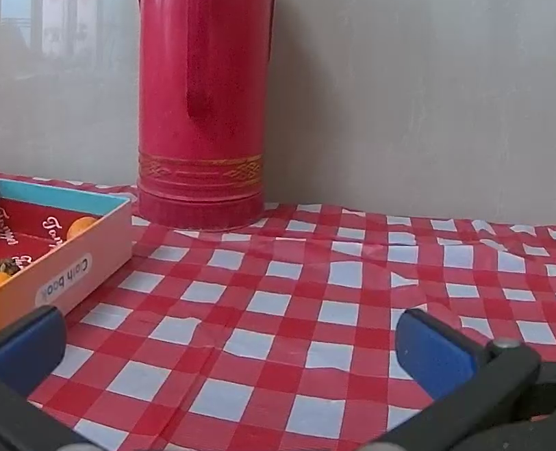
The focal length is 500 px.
1. Can you tell how far the surface at (507,35) is from the camera, in centimeters?
Somewhere near 56.8 cm.
2. depth of the surface at (487,249)
Give it in centimeters.
Depth: 48.9 cm.
3. From the camera, how far is the surface at (159,239), in centimeters?
The camera is 51.4 cm from the surface at (159,239).
4. The surface at (265,35) vs the surface at (296,113): is the first one farther from the camera? Yes or no?
No.
